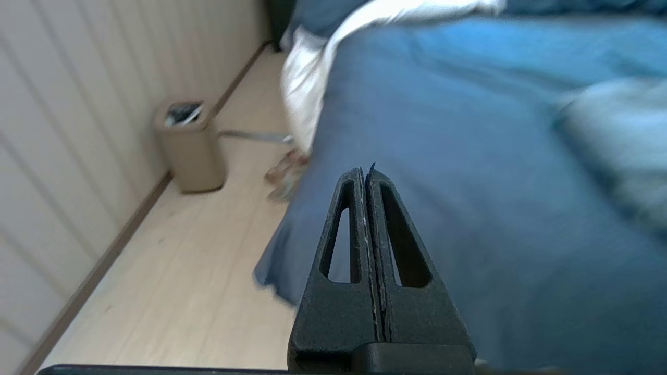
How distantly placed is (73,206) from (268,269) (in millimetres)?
764

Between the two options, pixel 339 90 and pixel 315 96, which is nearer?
pixel 339 90

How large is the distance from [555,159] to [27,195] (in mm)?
1083

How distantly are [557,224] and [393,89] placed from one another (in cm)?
33.2

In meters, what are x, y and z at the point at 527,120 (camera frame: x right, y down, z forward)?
(0.302, -0.112, 0.524)

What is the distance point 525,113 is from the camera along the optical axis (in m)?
0.54

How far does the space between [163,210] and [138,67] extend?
0.48m

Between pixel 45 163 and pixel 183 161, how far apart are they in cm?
38.5

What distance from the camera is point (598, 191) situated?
0.42 m

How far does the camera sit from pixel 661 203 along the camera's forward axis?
391mm

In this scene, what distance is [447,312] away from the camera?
75 millimetres

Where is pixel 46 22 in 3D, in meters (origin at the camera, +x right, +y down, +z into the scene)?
(-0.653, -0.387, 0.766)

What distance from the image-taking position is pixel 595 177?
17.06 inches

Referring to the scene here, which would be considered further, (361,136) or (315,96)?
(315,96)

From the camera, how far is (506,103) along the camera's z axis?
0.56 m

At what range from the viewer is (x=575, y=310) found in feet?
1.19

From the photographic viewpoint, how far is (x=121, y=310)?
97.1 cm

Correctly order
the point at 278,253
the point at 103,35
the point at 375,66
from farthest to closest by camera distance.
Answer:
the point at 103,35, the point at 375,66, the point at 278,253

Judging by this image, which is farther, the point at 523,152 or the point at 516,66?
the point at 516,66

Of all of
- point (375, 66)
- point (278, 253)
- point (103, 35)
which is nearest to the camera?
point (278, 253)

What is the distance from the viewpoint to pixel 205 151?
1.13 metres

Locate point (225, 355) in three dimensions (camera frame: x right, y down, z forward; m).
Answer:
(-0.278, 0.422, 0.867)

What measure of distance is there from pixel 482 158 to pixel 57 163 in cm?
98.8
